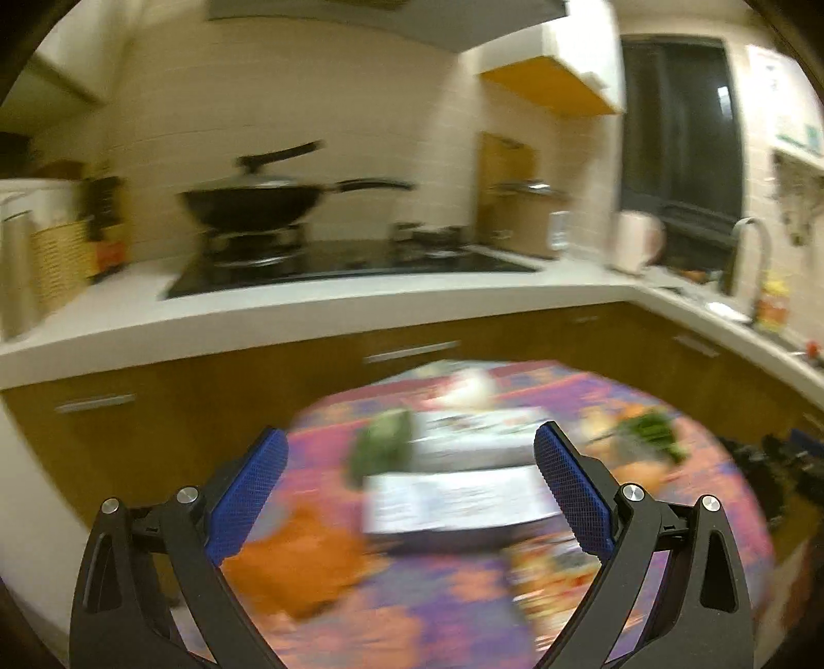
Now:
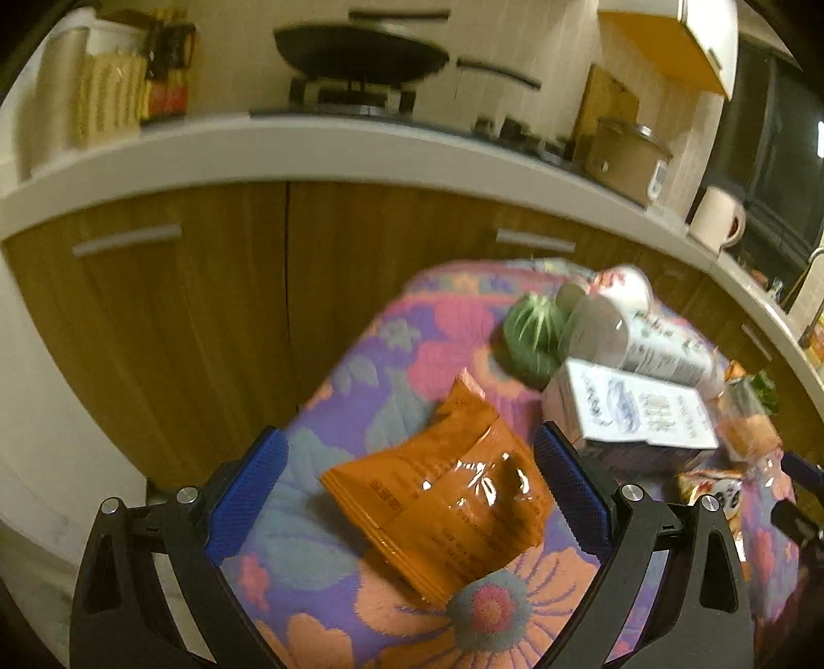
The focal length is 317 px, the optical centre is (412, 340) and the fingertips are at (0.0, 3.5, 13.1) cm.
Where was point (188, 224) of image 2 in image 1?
[138, 389]
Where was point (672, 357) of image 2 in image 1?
[490, 448]
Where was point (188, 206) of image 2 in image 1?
[133, 377]
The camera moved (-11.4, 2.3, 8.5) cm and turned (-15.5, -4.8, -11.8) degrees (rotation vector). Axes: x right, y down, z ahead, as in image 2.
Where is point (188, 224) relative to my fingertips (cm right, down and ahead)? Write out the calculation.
In image 1: (138, 389)
Lens distortion: too large to triangulate
Depth ≈ 22.4 cm
Right of the camera ≈ -20.6 cm
Down from the camera ≈ -10.7 cm
Offset = (right, down, depth) - fingertips = (-20.6, -10.7, 22.4) - (0.0, 3.5, 13.1) = (-20.6, -14.2, 9.3) cm
Between the fingers? no
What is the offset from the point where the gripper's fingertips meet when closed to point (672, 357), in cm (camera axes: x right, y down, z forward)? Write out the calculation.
In image 1: (490, 448)
Lens distortion: too large to triangulate
Depth ≈ 16.5 cm
Right of the camera ≈ 18.2 cm
Down from the camera ≈ 1.2 cm
Offset = (right, down, depth) - fingertips = (18.2, 1.2, 16.5) - (0.0, 3.5, 13.1) = (18.2, -2.3, 3.4) cm
Between the fingers? no
